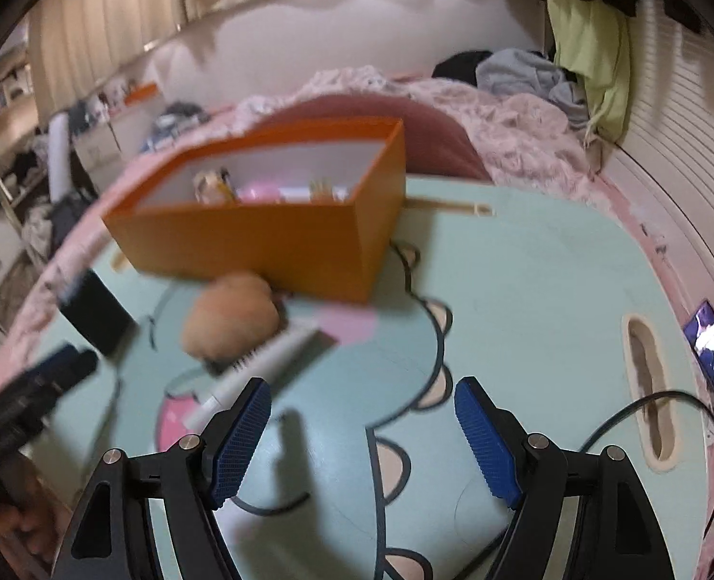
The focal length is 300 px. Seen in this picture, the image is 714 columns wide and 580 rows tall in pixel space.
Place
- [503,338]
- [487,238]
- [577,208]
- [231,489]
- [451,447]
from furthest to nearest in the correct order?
[577,208]
[487,238]
[503,338]
[451,447]
[231,489]

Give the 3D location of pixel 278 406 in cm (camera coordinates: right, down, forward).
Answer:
(-3.7, 5.5, 12.9)

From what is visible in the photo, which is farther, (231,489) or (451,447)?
(451,447)

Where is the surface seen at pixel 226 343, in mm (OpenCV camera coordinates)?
(-62, 25, 129)

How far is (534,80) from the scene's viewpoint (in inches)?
25.32

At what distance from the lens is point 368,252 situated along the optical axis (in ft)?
0.478

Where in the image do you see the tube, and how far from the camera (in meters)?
[262,365], 0.127 meters

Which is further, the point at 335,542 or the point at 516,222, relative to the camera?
the point at 516,222

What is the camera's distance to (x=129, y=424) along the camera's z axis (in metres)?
0.122

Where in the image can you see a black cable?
[670,394]

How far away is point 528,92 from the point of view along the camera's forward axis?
0.681 m

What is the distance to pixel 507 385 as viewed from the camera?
0.122 m

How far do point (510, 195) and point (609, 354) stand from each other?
0.546 ft

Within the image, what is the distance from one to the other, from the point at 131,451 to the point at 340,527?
123 mm

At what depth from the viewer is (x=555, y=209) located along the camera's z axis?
215 millimetres

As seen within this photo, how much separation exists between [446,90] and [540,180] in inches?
22.95

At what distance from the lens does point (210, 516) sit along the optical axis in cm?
4.7

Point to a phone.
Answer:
[713,343]

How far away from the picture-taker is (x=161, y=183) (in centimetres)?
23.9

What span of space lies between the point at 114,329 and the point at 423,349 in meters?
0.218
